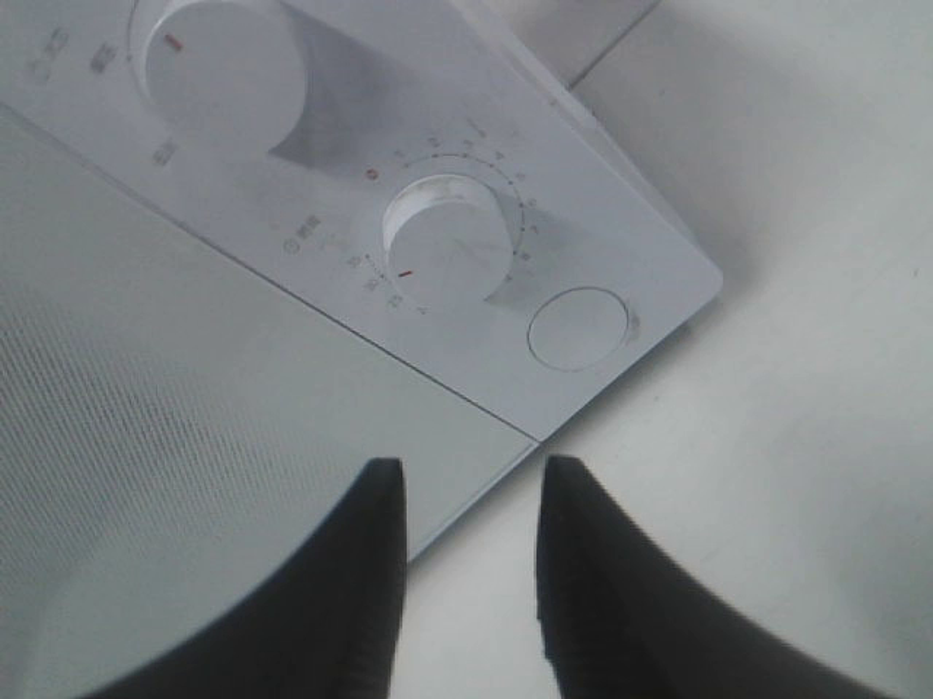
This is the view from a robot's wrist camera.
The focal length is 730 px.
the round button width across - 35 millimetres
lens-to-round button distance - 248 millimetres
